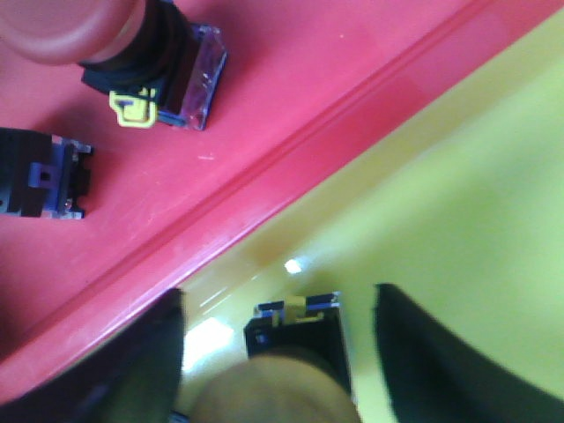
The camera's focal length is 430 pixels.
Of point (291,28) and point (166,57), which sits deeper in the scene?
Point (291,28)
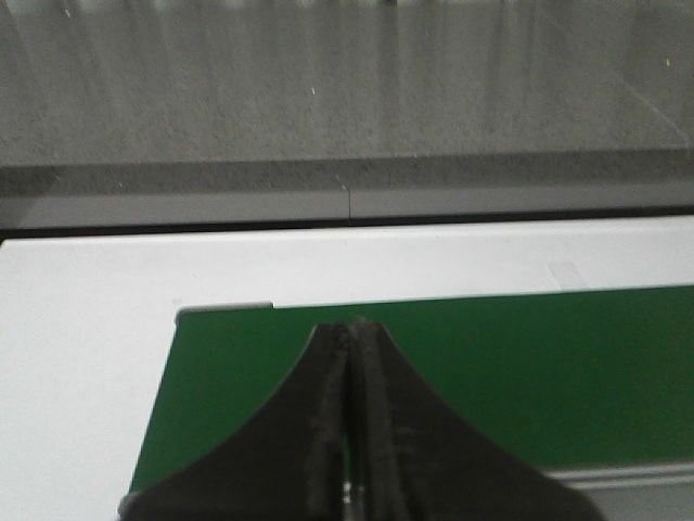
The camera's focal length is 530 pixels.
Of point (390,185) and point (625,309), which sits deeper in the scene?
Point (390,185)
